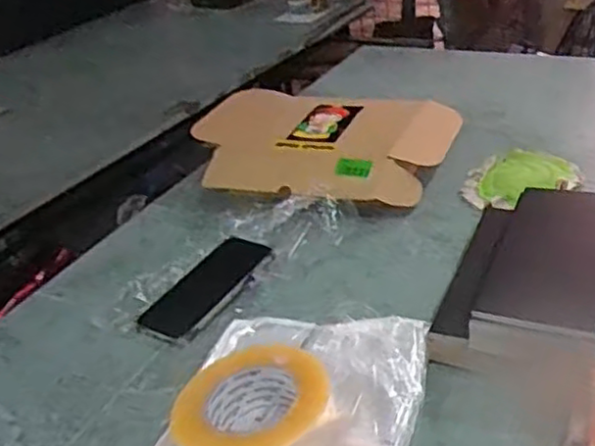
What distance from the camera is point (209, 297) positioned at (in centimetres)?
85.5

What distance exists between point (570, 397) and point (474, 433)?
10.5 centimetres

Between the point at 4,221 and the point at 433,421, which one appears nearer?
the point at 433,421

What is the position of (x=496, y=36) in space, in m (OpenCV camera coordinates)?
(0.825, -0.773, 2.710)

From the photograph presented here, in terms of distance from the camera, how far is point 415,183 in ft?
3.01

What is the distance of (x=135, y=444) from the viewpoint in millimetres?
708

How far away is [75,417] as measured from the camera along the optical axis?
761mm

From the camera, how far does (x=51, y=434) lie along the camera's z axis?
2.454 feet

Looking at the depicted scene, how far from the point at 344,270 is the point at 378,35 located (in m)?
2.02

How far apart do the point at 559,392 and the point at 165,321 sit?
46.9 cm

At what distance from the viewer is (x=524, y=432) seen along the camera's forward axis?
0.59 metres

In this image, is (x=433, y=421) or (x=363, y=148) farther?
(x=363, y=148)

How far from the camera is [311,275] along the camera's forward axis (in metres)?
0.85

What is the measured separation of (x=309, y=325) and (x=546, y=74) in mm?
882

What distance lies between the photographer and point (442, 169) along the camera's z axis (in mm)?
979

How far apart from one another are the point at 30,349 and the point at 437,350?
0.49 metres

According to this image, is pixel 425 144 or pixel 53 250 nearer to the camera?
pixel 425 144

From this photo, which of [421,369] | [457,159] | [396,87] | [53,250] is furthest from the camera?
[53,250]

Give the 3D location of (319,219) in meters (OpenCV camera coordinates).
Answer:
(0.032, -0.005, 0.890)

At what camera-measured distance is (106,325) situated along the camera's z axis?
34.28 inches

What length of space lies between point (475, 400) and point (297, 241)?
332mm

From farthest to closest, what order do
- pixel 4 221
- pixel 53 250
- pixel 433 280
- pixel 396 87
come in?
pixel 53 250 → pixel 4 221 → pixel 396 87 → pixel 433 280

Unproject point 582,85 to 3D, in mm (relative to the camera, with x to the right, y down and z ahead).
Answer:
(550, -267, 1232)
